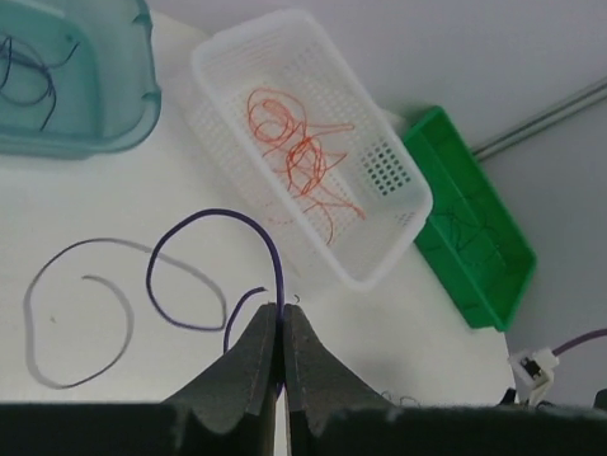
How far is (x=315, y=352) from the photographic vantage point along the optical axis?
98 mm

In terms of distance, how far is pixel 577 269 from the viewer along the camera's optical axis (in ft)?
3.117

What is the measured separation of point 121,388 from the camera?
47.7cm

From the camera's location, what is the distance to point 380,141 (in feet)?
2.466

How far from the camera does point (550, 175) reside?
1030mm

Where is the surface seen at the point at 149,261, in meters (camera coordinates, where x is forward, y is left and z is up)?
(0.543, 0.178, -0.038)

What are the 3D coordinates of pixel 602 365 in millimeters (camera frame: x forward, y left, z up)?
(880, -528, -243)

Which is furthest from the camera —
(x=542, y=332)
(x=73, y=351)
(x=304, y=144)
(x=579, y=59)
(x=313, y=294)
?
(x=542, y=332)

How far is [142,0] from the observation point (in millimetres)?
564

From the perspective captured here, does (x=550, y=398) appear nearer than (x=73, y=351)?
No

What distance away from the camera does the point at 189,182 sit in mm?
618

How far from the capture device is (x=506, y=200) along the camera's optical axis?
3.591 feet

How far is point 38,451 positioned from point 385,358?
731mm

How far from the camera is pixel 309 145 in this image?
0.763 metres

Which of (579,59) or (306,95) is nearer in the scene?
(306,95)

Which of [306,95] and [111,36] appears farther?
[306,95]

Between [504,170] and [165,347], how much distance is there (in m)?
0.873

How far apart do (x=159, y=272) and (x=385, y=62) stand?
20.93 inches

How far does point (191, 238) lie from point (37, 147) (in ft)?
0.636

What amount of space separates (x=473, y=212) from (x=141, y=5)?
744mm

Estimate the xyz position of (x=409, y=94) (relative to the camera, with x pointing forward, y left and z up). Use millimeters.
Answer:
(933, -189, 244)

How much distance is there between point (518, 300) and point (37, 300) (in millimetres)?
815

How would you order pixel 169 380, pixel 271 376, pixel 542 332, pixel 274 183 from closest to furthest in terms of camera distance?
pixel 271 376 < pixel 169 380 < pixel 274 183 < pixel 542 332
